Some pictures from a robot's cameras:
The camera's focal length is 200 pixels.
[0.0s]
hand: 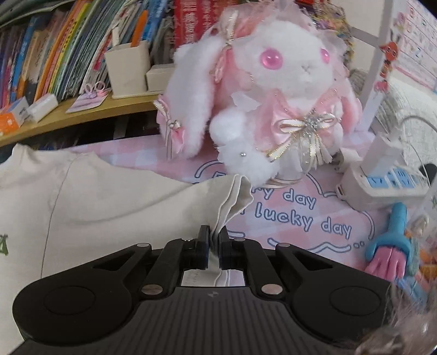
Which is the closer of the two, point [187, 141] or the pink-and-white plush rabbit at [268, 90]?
the pink-and-white plush rabbit at [268, 90]
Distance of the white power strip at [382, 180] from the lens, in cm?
16.9 centimetres
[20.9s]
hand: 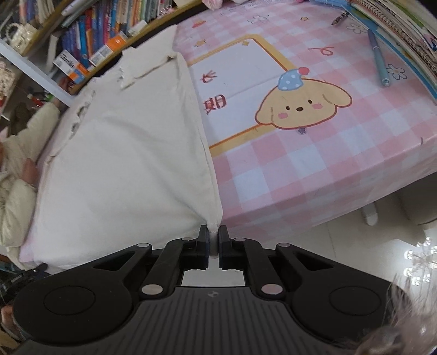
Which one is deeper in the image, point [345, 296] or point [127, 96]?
point [127, 96]
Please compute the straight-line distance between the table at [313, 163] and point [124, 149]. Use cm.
22.9 centimetres
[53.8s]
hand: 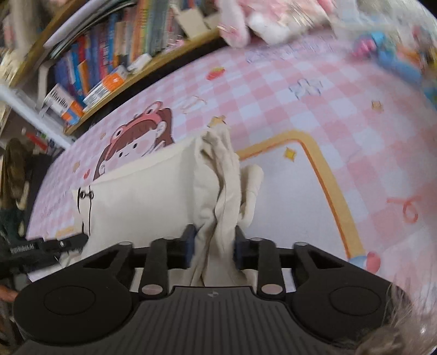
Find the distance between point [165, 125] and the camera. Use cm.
31.3 centimetres
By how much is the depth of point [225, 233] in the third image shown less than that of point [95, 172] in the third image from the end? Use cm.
8.2 centimetres
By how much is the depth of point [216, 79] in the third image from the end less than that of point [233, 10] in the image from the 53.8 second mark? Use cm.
11.2 centimetres
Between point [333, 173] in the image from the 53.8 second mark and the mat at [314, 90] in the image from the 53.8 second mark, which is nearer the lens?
point [333, 173] in the image from the 53.8 second mark
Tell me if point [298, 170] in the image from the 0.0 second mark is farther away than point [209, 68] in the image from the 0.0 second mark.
yes
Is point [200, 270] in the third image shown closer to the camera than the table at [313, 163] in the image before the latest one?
yes
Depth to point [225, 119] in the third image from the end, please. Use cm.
16.8 centimetres
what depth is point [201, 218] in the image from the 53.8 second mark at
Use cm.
14.2 centimetres
